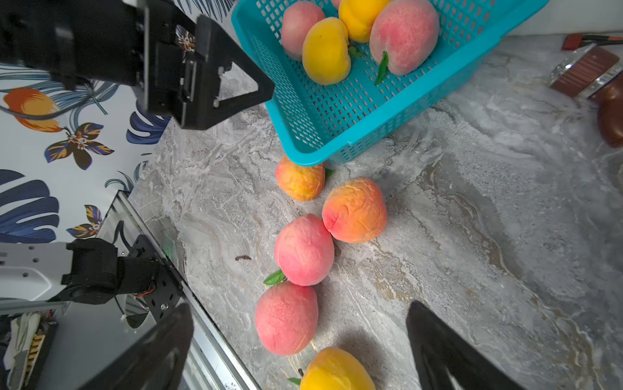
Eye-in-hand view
Input: Teleop here, how wide is the orange-yellow peach located at [353, 209] so I can set the jaws? Give it in metres.
Output: 0.068
Input: depth of the teal basket located at [329, 121]
Give it in metres.
Output: 0.352
